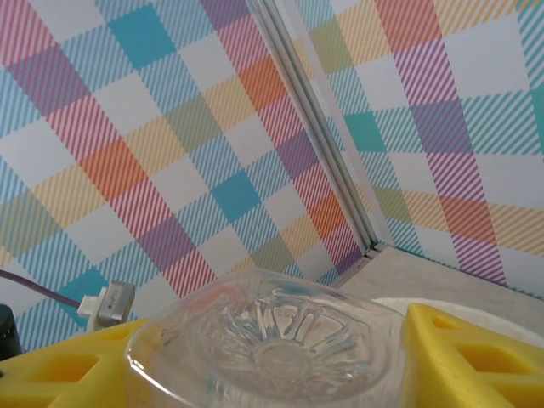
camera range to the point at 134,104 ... 613 mm
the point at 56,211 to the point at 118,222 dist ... 103 mm
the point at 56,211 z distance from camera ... 584 mm
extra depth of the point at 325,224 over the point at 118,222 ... 210 mm
